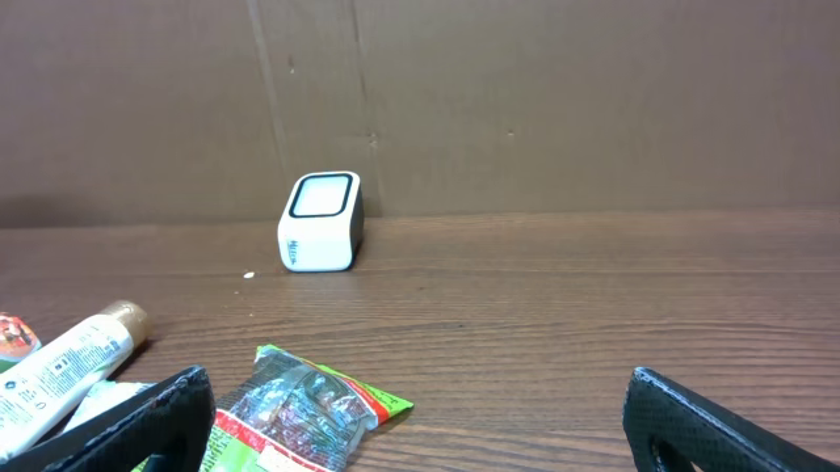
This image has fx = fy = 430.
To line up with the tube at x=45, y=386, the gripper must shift left.
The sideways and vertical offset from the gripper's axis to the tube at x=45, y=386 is 28.9cm to the left and 17.2cm down.
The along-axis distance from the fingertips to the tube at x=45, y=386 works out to 17.4cm.
